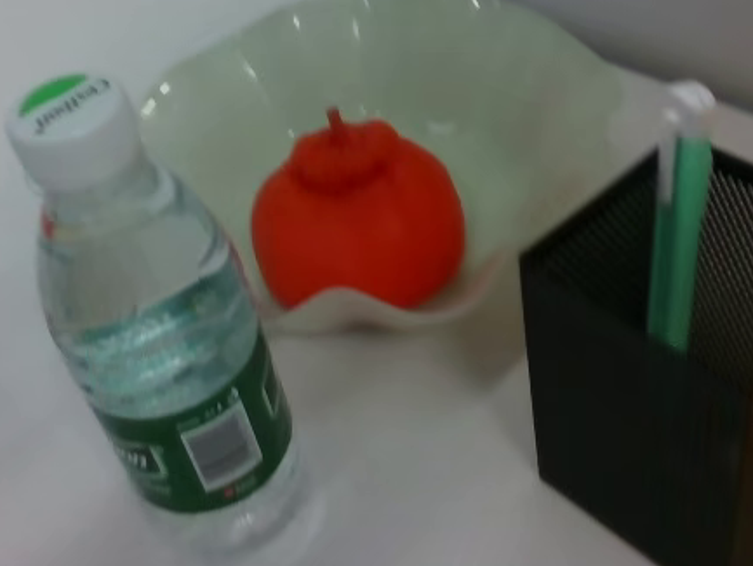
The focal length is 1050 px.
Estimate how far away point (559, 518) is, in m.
0.352
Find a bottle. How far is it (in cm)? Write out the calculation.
Position in the image: (152, 317)
Opposite edges: (63, 357), (240, 268)
Apparent span = sqrt((240 - 63)^2 + (357 - 268)^2) = 198 px
Actual span: about 5.8 cm
Depth = focal length * actual span / apparent span = 1050 * 5.8 / 198 = 30.8 cm
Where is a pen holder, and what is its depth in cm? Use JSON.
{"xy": [699, 453], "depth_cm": 27.7}
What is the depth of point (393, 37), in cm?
51.5
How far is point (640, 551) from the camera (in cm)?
33.5
